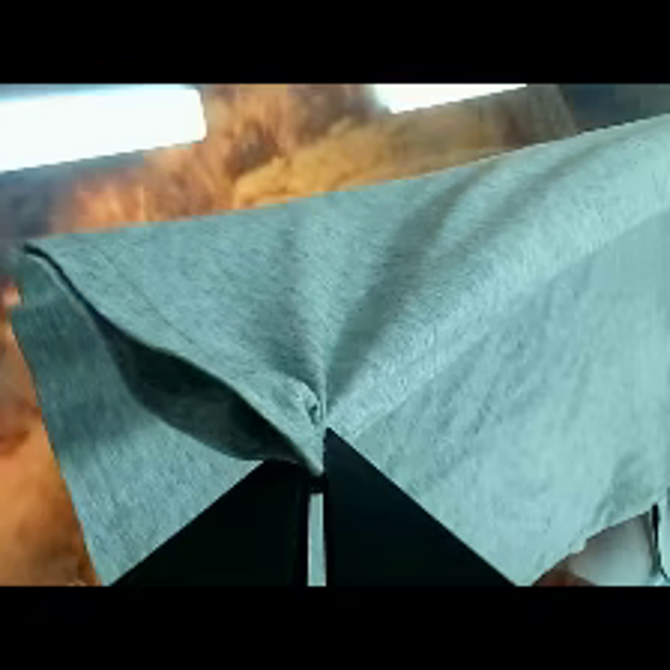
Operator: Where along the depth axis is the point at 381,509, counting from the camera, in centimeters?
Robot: About 12.3 cm.
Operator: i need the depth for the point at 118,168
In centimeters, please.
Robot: It's roughly 27.7 cm from the lens.
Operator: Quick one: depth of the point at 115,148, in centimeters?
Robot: 27.7 cm from the camera.
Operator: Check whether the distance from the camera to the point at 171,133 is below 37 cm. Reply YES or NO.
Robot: YES.
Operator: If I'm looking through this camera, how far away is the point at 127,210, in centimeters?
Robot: Roughly 28.0 cm.
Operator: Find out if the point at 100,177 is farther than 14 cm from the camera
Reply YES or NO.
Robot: YES.
